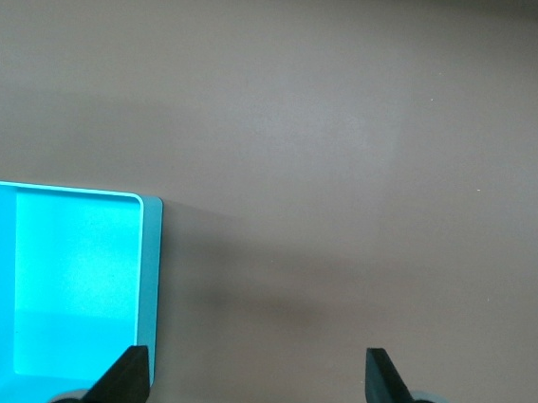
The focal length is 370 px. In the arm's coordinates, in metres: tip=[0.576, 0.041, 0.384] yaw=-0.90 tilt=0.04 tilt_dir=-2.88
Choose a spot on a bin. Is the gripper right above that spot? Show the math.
Bin: pixel (148, 270)
Where the gripper would land: (279, 224)
Error right in the image: about -0.180 m
Error up in the image: about -0.052 m
Image right, in the arm's axes = (cos(yaw), sin(yaw)) = (cos(-0.90), sin(-0.90)) = (0.622, -0.783)
Image up, in the arm's axes = (-sin(yaw), cos(yaw)) = (0.783, 0.622)
Move = error right * image right + error up * image up = -0.180 * (0.622, -0.783) + (-0.052) * (0.783, 0.622) = (-0.153, 0.109) m
Target = tip + move = (0.576, 0.041) + (-0.153, 0.109) = (0.423, 0.150) m
Length of the move = sqrt((-0.153)^2 + 0.109^2) = 0.188 m
Lined up (within 0.02 m)? 0.188 >= 0.02, so no
